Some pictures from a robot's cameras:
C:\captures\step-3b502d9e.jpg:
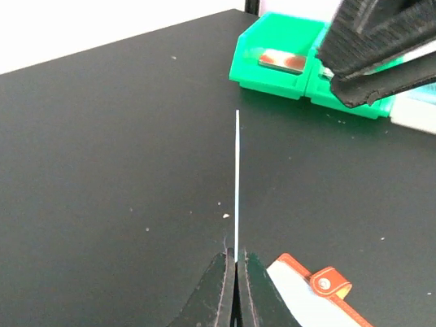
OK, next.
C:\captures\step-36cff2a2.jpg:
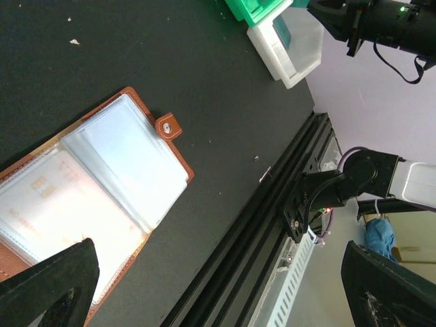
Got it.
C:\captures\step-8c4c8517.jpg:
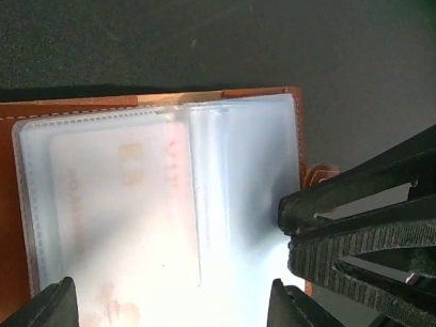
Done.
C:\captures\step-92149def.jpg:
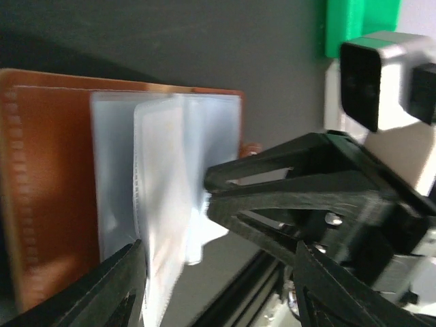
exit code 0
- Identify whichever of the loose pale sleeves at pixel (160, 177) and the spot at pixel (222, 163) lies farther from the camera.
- the spot at pixel (222, 163)
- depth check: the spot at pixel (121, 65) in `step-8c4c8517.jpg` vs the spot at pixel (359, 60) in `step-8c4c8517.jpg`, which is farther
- the spot at pixel (359, 60) in `step-8c4c8517.jpg`
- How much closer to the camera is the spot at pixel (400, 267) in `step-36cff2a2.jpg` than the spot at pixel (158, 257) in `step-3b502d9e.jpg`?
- 0.224 m
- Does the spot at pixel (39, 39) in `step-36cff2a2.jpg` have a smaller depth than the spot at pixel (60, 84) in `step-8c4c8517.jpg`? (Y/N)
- N
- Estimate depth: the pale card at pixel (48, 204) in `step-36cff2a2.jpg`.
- 0.163 m
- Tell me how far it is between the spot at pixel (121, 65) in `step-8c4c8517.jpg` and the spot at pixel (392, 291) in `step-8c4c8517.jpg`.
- 0.121 m
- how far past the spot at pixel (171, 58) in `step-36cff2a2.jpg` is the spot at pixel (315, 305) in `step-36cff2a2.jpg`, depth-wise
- 0.154 m
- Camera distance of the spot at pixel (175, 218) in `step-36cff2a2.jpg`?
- 0.249 m
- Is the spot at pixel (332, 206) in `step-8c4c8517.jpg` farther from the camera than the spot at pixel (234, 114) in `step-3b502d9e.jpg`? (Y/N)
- N
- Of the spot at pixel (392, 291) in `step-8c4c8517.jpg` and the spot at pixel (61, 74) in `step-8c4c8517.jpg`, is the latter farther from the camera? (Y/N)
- N
